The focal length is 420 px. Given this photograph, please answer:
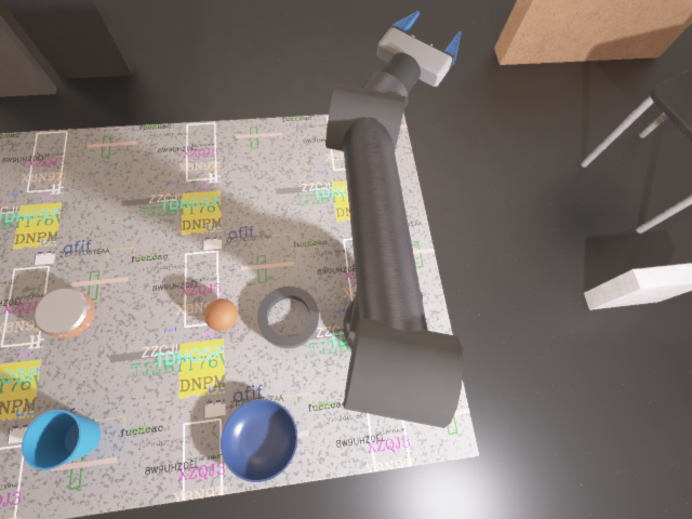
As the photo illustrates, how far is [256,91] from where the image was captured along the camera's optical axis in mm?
1968

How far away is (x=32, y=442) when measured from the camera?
1.975 feet

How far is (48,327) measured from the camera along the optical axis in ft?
2.278

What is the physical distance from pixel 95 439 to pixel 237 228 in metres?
0.421

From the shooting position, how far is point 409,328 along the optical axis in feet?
1.397

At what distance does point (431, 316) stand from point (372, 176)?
352mm

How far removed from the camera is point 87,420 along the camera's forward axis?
0.641 metres

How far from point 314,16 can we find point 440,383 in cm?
226.9

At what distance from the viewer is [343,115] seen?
590 mm

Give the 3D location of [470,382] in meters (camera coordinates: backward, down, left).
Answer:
(-1.541, 0.454, -0.462)

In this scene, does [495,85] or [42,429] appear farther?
[495,85]

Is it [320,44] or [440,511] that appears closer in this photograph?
[440,511]

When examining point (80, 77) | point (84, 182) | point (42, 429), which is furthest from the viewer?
point (80, 77)

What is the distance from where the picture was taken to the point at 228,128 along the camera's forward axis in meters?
0.906

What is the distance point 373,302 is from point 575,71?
2296 millimetres

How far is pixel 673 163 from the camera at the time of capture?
6.477 ft

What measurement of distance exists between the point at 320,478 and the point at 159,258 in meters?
0.486

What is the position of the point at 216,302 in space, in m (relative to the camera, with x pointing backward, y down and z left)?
(-0.712, 0.073, 0.221)

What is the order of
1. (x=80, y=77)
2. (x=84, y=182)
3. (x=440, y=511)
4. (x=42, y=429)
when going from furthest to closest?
(x=80, y=77) → (x=440, y=511) → (x=84, y=182) → (x=42, y=429)

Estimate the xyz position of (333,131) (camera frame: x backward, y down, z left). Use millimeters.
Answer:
(-601, -185, 18)

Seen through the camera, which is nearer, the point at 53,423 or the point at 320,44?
the point at 53,423

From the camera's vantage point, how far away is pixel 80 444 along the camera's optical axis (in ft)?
1.957

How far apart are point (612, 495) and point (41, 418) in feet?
5.560
